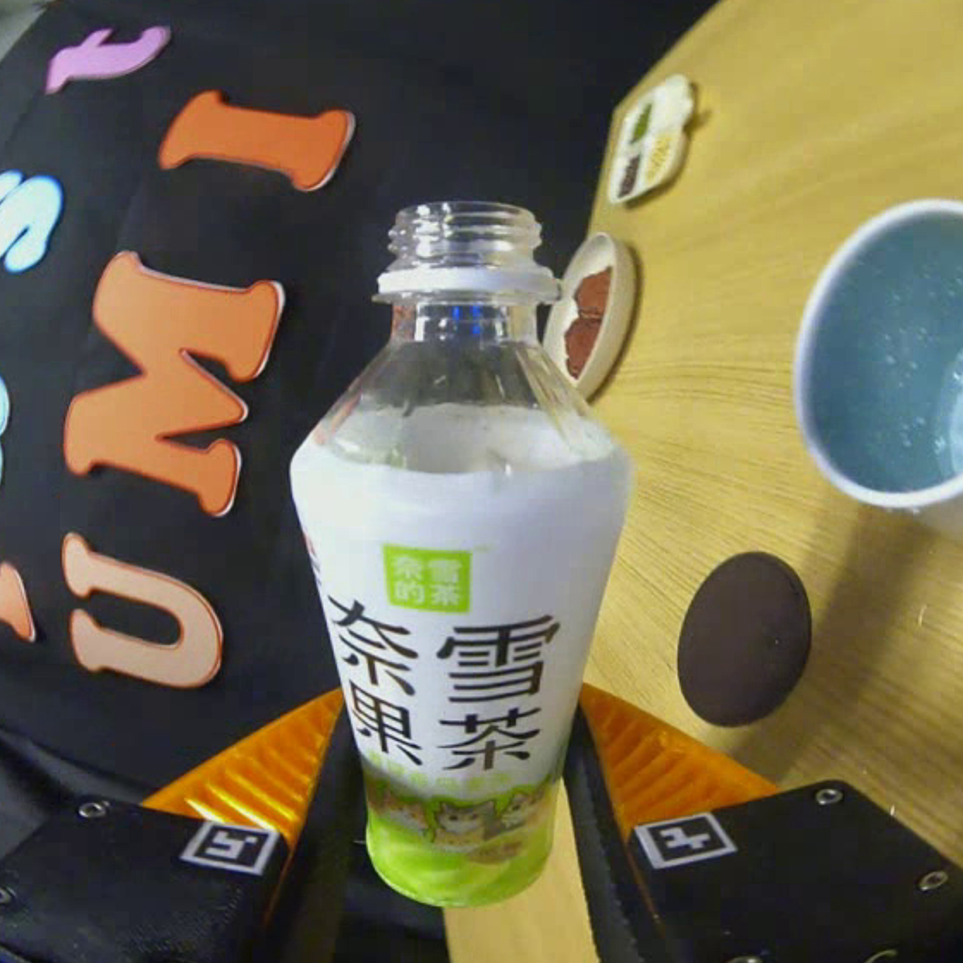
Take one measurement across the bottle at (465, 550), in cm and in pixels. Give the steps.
Physical size ≈ 5.2 cm
Opposite edges: (316, 583), (624, 517)
Apparent size = sqrt((624 - 316)^2 + (583 - 517)^2) = 315 px
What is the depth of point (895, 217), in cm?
8.9
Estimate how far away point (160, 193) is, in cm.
64.3
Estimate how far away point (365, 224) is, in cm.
67.2
